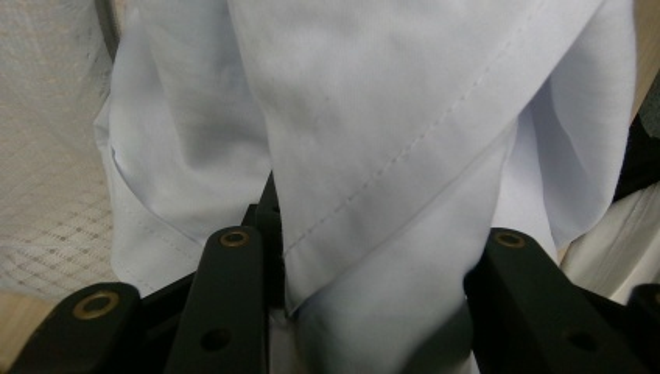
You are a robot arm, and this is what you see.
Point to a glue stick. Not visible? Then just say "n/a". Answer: n/a
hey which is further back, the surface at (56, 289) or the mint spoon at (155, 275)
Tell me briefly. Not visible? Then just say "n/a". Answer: n/a
Tell me the distance from the viewpoint to the cloth at (374, 156). Use centimetres. Answer in a sentence. Not visible? Then just say "n/a". Answer: Judging by eye, the cloth at (374, 156) is 5.7 centimetres from the camera.
